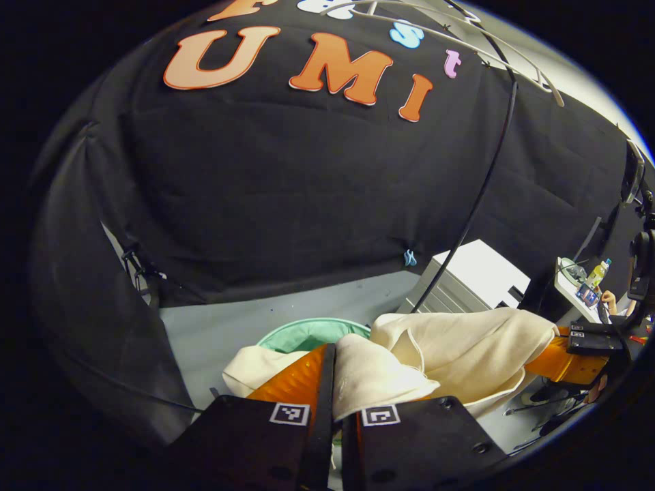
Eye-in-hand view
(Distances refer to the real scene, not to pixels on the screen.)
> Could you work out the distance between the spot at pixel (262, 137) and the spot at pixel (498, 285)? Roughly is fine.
1.05 m
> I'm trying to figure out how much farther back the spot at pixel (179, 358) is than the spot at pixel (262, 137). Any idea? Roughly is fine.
0.09 m
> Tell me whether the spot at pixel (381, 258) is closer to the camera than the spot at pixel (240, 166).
Nope
